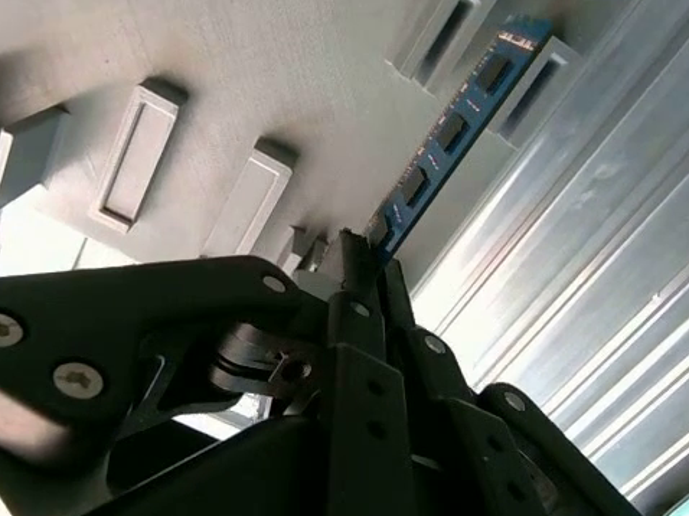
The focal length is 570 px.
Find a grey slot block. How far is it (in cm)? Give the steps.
Position in the image: (152, 113)
Opposite edges: (109, 223), (163, 83)
Size in pixels = √((163 - 109)² + (223 - 83)²) = 150 px
Real size ≈ 5.9 cm
Depth = focal length · real size / size in pixels = 570 · 5.9 / 150 = 22.4 cm
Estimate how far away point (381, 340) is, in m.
0.118
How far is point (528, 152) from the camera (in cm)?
22.8
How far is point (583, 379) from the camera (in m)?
0.285
